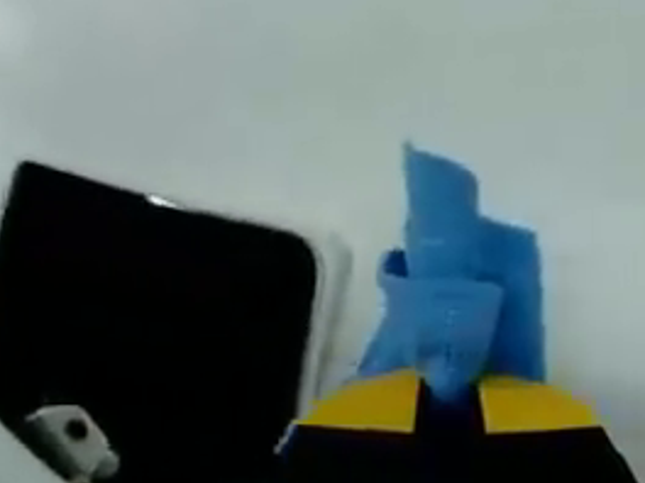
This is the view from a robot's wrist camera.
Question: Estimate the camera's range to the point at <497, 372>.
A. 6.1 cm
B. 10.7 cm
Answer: B

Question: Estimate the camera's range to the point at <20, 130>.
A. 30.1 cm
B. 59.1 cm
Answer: A

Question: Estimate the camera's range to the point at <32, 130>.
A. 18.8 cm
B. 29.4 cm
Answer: B

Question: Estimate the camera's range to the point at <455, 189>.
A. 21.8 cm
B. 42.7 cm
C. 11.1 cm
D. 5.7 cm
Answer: C

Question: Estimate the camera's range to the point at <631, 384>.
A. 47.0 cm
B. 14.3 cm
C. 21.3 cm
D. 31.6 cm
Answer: B

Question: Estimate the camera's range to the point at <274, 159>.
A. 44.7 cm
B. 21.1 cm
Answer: B

